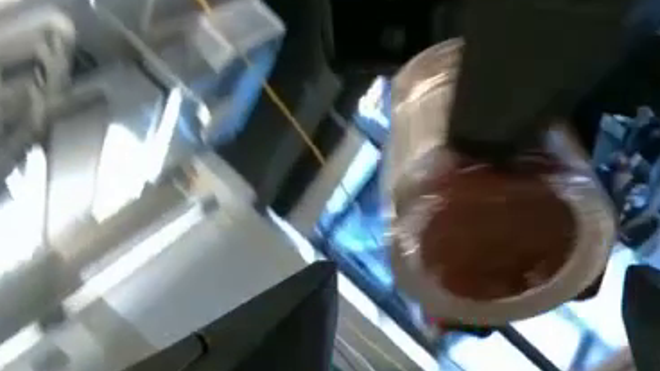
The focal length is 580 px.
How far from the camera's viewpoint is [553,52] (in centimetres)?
9.7

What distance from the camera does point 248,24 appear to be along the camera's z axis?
3794mm

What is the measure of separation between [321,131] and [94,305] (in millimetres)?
2013

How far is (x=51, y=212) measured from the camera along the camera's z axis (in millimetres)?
3790

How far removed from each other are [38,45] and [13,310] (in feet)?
6.794

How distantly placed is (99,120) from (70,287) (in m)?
1.386

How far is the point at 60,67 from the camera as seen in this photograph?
9.887 feet

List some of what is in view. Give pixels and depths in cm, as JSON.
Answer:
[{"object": "held jar", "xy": [495, 224], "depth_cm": 9.7}]

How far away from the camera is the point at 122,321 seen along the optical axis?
4.381 metres

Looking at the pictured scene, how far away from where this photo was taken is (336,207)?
4745 millimetres

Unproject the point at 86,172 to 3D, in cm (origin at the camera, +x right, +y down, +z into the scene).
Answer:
(-143.0, -7.5, 376.3)

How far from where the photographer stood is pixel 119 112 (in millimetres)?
3477

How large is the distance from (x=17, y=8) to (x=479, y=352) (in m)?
3.687

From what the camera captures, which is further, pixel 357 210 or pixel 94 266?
pixel 357 210

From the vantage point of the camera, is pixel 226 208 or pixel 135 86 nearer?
pixel 135 86

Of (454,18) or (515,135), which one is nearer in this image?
(515,135)

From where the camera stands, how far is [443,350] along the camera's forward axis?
5085 millimetres

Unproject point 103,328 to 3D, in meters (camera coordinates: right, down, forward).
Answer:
(-1.550, 1.004, 4.346)
